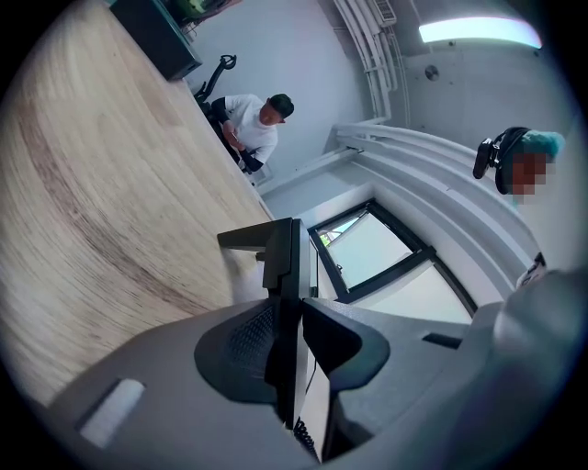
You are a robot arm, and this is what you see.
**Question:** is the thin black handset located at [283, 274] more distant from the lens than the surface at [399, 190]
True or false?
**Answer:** False

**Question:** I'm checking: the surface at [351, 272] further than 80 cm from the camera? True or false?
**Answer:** True

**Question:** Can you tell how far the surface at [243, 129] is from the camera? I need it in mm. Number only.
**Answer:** 871

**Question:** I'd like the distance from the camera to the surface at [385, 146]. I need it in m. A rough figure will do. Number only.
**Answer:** 1.16

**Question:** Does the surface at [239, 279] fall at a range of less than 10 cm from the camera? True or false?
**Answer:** False

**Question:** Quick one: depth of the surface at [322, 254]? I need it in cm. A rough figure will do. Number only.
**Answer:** 140

